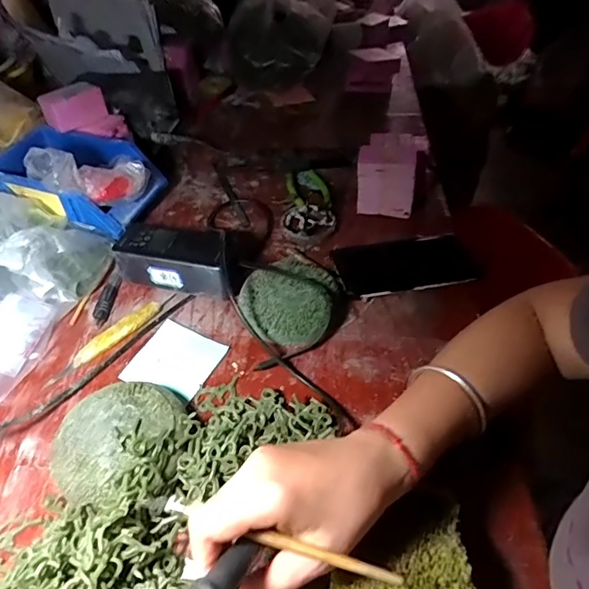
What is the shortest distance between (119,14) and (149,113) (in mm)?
206

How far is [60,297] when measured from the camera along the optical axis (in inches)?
19.87

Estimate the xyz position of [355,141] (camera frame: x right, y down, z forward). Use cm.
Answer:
(9.6, -23.9, 74.2)

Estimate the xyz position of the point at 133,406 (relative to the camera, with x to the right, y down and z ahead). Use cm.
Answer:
(-13.2, 9.2, 39.1)

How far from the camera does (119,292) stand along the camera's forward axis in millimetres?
527

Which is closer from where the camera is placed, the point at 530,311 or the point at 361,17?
the point at 530,311

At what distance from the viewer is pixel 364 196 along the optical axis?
2.010 ft

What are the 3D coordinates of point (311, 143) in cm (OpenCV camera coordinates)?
(2.7, -23.8, 75.0)

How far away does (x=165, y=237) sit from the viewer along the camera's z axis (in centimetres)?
52.1

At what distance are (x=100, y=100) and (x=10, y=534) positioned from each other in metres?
0.53

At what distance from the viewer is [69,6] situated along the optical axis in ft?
2.74

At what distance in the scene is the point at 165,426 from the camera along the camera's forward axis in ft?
1.25

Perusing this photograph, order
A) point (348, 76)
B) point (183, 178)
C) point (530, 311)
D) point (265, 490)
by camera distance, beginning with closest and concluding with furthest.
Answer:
1. point (265, 490)
2. point (530, 311)
3. point (183, 178)
4. point (348, 76)

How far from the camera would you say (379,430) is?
32.0 centimetres

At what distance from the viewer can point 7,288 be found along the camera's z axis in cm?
50.0

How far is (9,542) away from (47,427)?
94mm

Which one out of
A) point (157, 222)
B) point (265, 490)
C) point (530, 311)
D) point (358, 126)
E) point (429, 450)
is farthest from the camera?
point (358, 126)

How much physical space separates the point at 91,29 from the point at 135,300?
0.60 meters

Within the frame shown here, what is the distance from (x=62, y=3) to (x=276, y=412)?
851 mm

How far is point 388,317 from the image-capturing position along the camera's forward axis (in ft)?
1.66

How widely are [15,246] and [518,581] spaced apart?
50.6cm

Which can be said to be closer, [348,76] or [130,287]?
[130,287]

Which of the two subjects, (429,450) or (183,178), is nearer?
(429,450)
